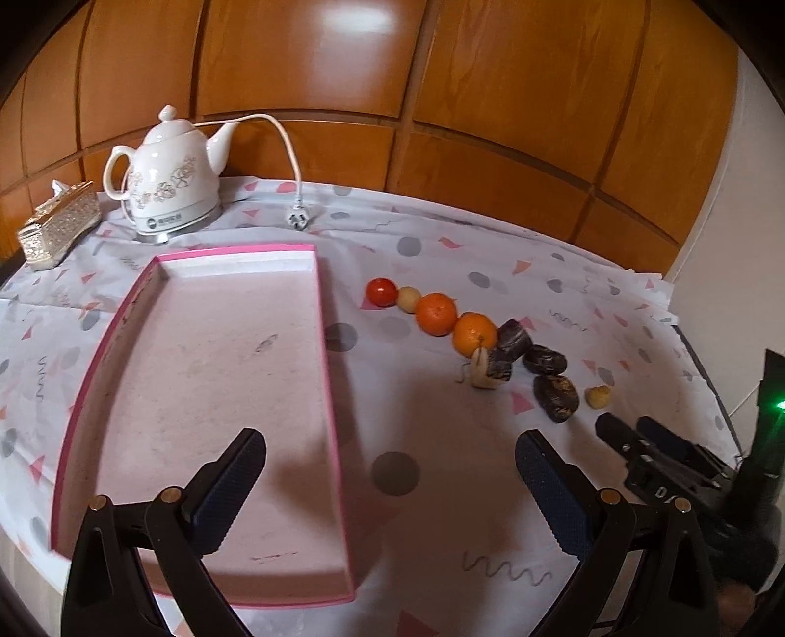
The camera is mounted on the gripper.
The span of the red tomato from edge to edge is 1.3 in.
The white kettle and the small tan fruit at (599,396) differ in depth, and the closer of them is the small tan fruit.
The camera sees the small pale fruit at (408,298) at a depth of 11.3 in.
